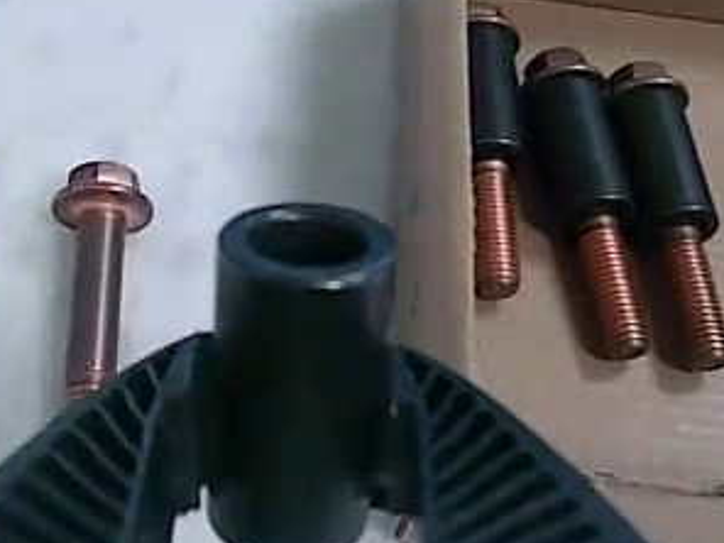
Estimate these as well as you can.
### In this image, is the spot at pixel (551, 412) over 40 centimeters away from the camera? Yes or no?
no

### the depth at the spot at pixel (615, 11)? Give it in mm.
Maybe 327 millimeters.

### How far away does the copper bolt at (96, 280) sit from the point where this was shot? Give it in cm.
I'd say 24.1 centimeters.

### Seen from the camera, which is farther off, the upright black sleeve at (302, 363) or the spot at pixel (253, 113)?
the spot at pixel (253, 113)

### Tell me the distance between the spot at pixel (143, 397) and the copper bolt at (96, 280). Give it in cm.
Just about 12.4 centimeters.

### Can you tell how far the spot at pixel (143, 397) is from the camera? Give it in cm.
12.3 centimeters.

